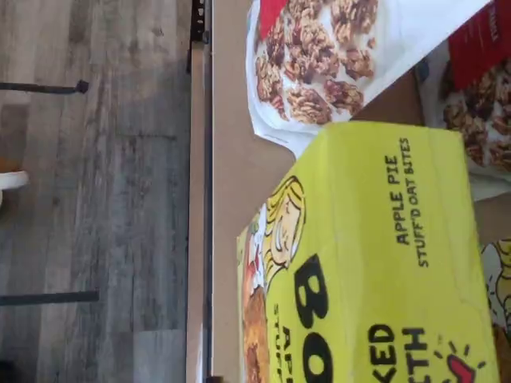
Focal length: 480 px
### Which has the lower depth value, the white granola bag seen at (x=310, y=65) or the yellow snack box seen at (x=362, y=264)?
yellow snack box

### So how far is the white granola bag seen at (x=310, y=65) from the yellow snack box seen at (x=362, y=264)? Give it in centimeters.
13.7

